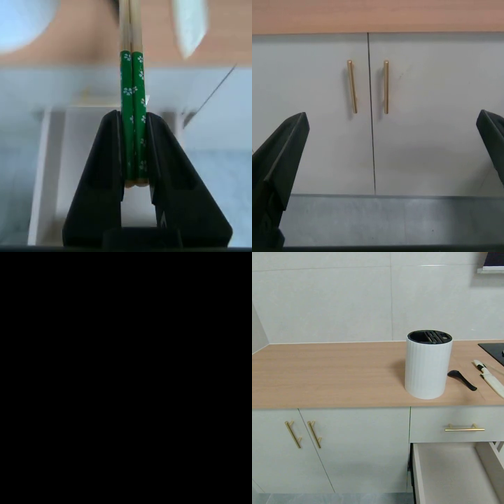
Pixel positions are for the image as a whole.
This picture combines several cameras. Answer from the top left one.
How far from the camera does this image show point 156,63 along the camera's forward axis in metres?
0.320

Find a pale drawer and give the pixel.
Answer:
(68, 153)

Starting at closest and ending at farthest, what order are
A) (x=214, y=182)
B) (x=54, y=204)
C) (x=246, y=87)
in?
(x=246, y=87) → (x=54, y=204) → (x=214, y=182)

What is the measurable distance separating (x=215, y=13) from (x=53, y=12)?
23.4cm

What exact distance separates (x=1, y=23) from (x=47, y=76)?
4.90 inches

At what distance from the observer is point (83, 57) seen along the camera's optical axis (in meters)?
0.315

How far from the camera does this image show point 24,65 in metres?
0.324

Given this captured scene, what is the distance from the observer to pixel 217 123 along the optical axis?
66.2 centimetres

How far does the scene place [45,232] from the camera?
0.547 metres

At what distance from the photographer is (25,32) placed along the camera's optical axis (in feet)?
0.979

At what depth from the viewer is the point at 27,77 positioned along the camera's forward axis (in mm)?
390

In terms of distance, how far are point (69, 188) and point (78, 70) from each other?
0.406 m

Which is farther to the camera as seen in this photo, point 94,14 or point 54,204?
point 54,204

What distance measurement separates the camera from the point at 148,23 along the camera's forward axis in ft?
1.083

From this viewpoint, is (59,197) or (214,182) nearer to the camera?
(59,197)

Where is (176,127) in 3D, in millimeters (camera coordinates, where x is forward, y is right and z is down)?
(556, 121, 2)

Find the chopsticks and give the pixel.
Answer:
[131,77]

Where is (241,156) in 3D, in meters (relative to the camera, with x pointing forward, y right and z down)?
(1.021, 0.504, 0.133)

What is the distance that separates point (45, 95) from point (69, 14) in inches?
7.51
